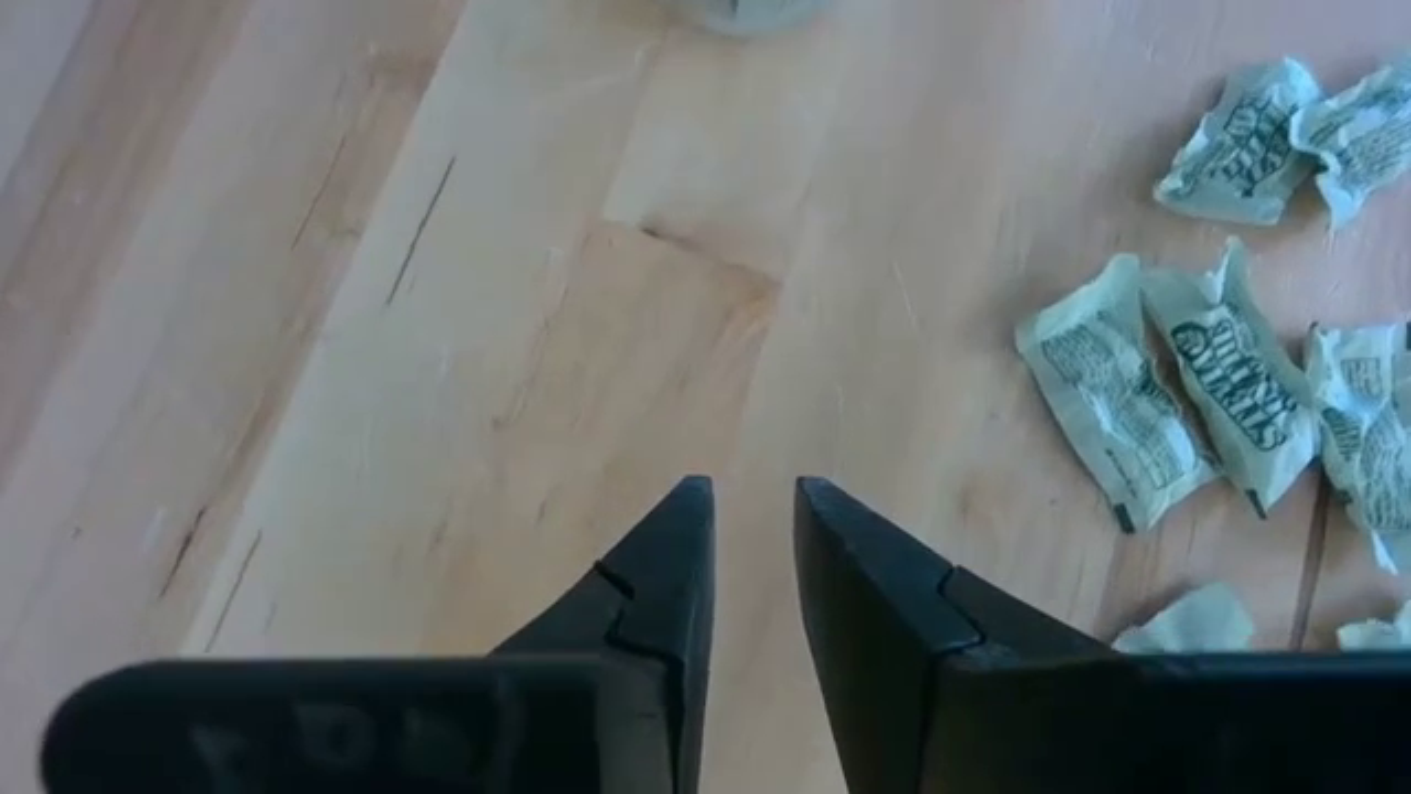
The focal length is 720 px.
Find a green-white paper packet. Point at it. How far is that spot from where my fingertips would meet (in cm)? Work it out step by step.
Where the fingertips would meet: pixel (768, 517), depth ≈ 10.9 cm
Green-white paper packet: pixel (1246, 387), depth ≈ 15.6 cm
Forward = object depth − fingertip depth = 15.6 − 10.9 = 4.7 cm
Right of the fingertips ≈ 11.0 cm
Down from the fingertips ≈ -2.0 cm
Distance = √(forward² + right² + down²) = √(4.7² + 11.0² + (-2.0)²) = 12.1 cm
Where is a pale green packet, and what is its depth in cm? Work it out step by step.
Position in the image: (1359, 356)
Edge pixels: (1359, 329), (1359, 528)
Size in pixels = 528 − 329 = 199 px
Actual size ≈ 4.6 cm
Distance = focal length × actual size / size in pixels = 720 × 4.6 / 199 = 16.6 cm
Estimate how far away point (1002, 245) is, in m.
0.165
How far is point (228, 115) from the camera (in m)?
0.156
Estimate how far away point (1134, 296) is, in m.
0.160
